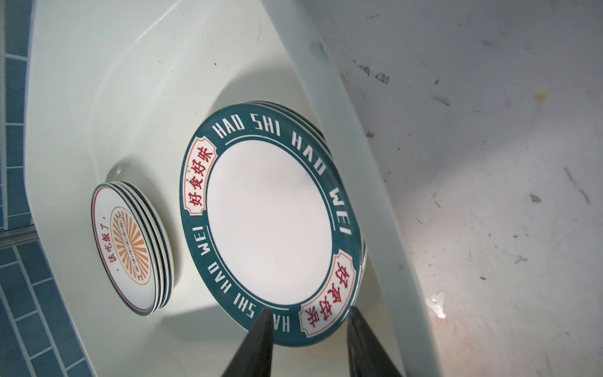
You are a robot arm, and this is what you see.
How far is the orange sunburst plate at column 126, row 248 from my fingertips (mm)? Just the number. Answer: 344
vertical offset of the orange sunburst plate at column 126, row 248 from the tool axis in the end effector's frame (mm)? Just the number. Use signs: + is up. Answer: -117
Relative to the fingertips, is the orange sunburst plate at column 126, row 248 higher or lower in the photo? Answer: higher
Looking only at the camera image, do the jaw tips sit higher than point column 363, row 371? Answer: yes
